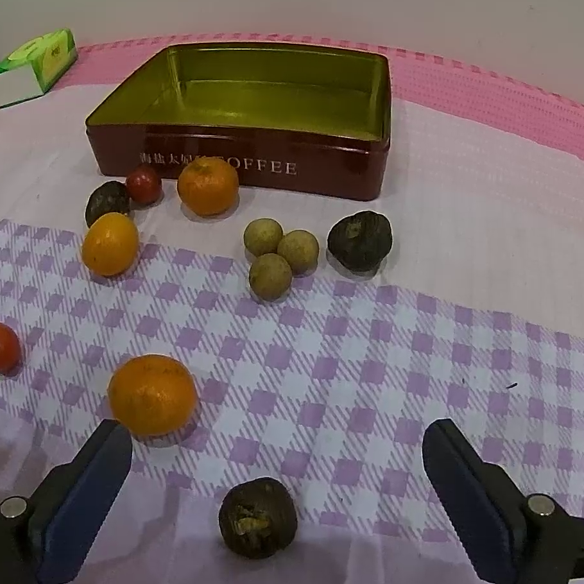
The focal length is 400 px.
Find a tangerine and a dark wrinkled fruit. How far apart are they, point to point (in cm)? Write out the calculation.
Tangerine: at (208, 185), depth ≈ 24.1 cm
Dark wrinkled fruit: at (258, 518), depth ≈ 14.1 cm
Difference in the image plane ≈ 16.6 cm
Depth difference = 24.1 - 14.1 = 10.0 cm
Straight-line distance = sqrt(difference in the image plane^2 + depth difference^2) = sqrt(16.6^2 + 10.0^2) = 19.4 cm
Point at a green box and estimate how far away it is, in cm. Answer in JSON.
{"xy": [31, 68], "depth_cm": 37.3}
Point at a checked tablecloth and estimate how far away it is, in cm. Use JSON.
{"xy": [473, 328], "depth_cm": 20.9}
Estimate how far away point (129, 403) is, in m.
0.160
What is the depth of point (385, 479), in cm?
16.8
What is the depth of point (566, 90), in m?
0.369
